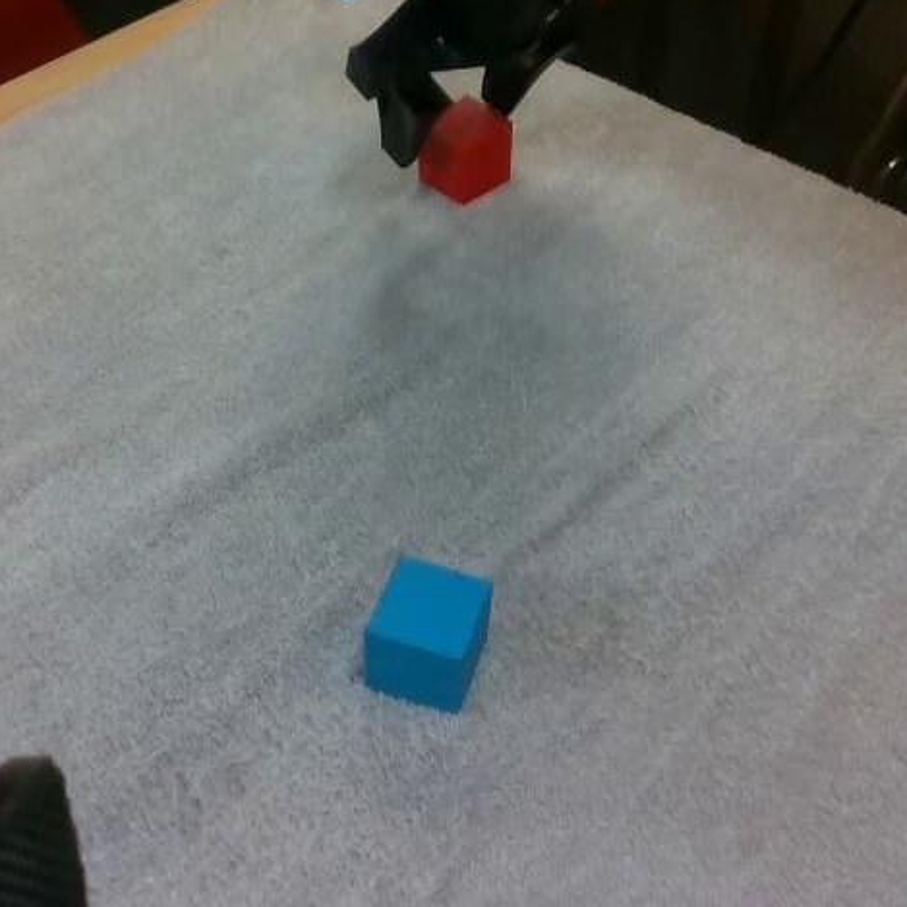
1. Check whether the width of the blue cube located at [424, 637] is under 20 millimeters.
no
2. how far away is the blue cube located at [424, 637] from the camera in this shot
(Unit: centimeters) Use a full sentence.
Seen from the camera, the blue cube located at [424, 637] lies at a depth of 41.1 centimeters.
